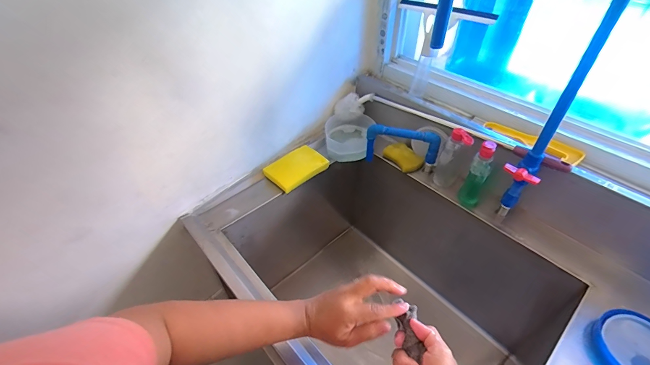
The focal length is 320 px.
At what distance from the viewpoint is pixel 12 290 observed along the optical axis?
0.512 meters

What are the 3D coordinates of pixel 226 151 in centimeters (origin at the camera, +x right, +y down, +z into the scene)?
(-22.2, -7.1, 71.1)

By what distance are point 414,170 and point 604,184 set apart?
0.379 m

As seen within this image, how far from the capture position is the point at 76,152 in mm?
481

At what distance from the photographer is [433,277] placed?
1295 millimetres

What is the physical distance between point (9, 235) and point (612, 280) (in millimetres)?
1118

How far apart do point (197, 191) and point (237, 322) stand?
0.382 m

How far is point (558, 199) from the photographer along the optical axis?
2.359 feet

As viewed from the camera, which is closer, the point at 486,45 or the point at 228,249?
the point at 228,249

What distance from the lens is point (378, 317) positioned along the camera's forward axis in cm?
41.9

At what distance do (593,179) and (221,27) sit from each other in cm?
73.1

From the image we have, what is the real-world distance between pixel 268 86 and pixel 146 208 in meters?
0.361

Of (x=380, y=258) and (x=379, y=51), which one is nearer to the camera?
(x=379, y=51)

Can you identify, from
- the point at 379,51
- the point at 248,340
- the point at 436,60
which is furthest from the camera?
the point at 436,60

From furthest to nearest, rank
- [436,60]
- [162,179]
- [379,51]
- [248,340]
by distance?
[436,60] → [379,51] → [162,179] → [248,340]

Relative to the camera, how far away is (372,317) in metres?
0.419

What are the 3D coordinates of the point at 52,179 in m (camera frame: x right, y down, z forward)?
(-0.422, -0.004, 0.488)

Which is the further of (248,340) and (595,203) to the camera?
(595,203)

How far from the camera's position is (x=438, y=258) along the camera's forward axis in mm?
1287

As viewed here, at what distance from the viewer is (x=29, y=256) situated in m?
0.517

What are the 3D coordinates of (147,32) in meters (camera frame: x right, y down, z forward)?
(-0.241, -0.204, 0.427)

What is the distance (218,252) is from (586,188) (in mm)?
804

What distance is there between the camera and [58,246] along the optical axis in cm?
54.0
